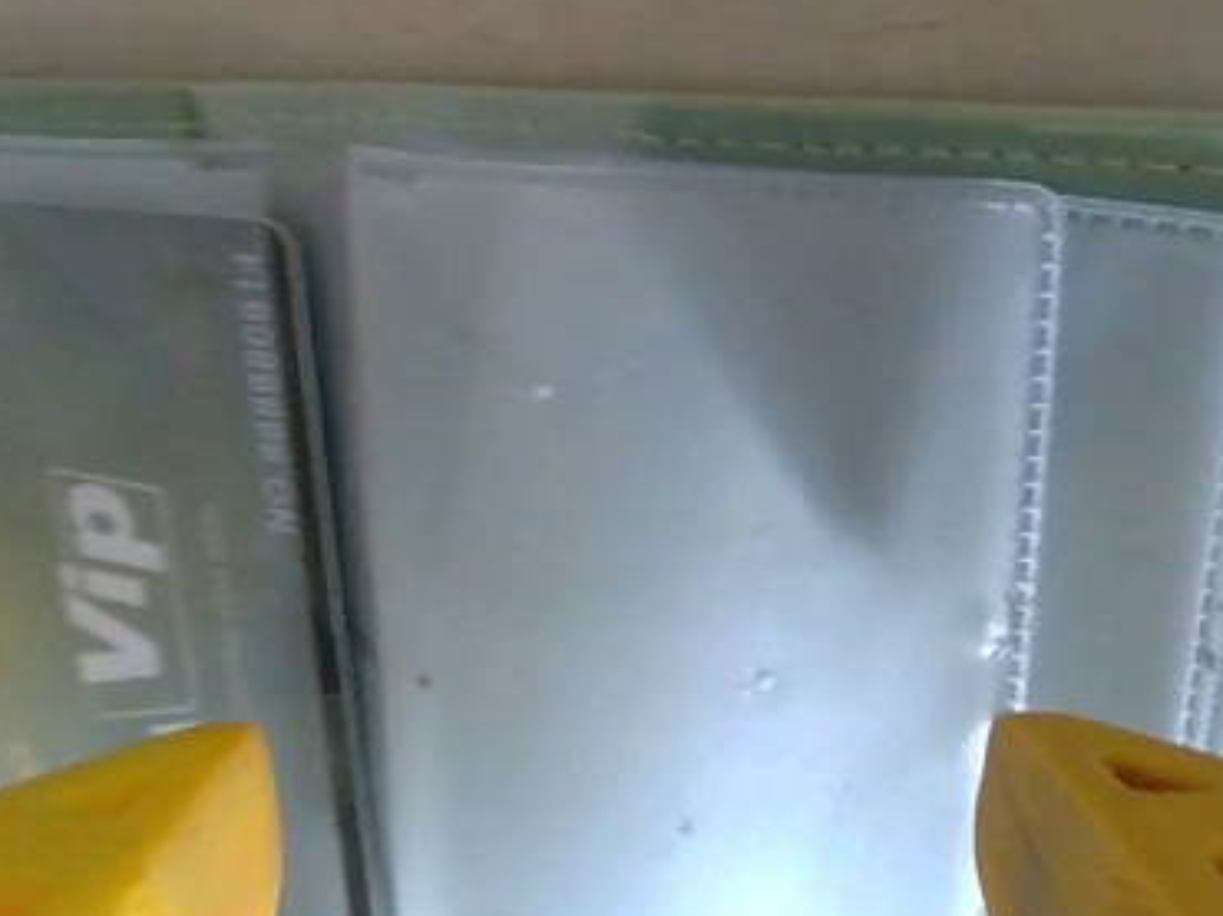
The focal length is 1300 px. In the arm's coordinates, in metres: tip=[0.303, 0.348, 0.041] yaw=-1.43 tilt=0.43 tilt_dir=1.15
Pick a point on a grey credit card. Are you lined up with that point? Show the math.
Grey credit card: pixel (94, 372)
Where the gripper would land: (696, 676)
Offset right in the picture: about -0.061 m
Offset up in the picture: about 0.022 m
Picture right, in the arm's axes = (cos(yaw), sin(yaw)) = (cos(-1.43), sin(-1.43)) = (0.140, -0.990)
Picture up, in the arm's axes = (-sin(yaw), cos(yaw)) = (0.990, 0.140)
Move = offset right * picture right + offset up * picture up = -0.061 * (0.140, -0.990) + 0.022 * (0.990, 0.140) = (0.013, 0.063) m
Target = tip + move = (0.303, 0.348) + (0.013, 0.063) = (0.316, 0.411) m
Length of the move = sqrt(0.013^2 + 0.063^2) = 0.064 m
Lined up (within 0.02 m)? 0.064 >= 0.02, so no
